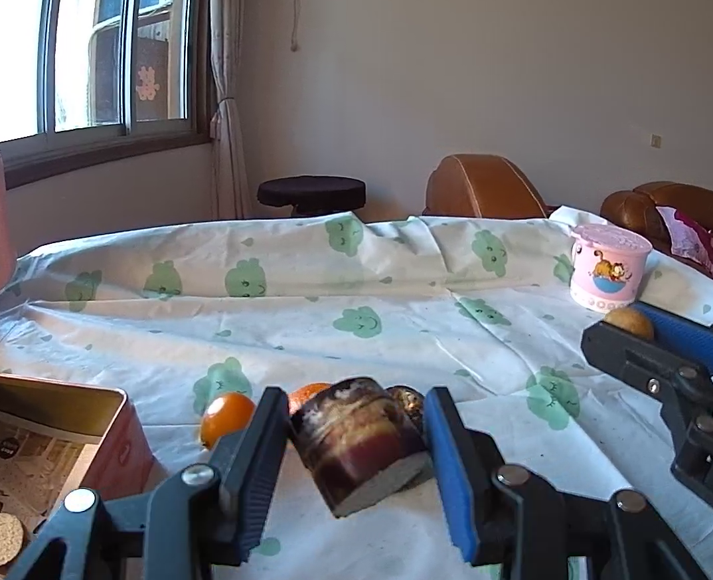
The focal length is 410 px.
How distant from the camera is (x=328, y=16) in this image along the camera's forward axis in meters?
2.135

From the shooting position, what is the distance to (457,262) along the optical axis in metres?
0.460

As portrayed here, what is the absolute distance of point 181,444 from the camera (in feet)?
0.723

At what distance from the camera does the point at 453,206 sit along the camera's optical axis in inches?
62.71

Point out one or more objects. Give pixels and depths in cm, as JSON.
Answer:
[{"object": "open tin", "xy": [115, 426], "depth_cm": 16.7}]

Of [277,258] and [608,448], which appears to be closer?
[608,448]

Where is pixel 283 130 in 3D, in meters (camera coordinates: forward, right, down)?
(2.431, -0.464, -1.020)

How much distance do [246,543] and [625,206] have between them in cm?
269.0

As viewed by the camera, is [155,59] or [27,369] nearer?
[27,369]

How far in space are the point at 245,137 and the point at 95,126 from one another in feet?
4.024

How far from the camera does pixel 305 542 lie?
16.6 cm

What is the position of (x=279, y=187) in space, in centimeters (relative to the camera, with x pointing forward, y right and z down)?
(212.1, -41.8, -55.7)

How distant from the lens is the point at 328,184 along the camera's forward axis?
2174mm

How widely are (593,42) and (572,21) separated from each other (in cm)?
19.3

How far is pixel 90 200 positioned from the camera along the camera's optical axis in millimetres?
1303

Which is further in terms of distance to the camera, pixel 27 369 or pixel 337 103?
pixel 337 103

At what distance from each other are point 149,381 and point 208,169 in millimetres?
2200

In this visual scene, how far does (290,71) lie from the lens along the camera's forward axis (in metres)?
2.290
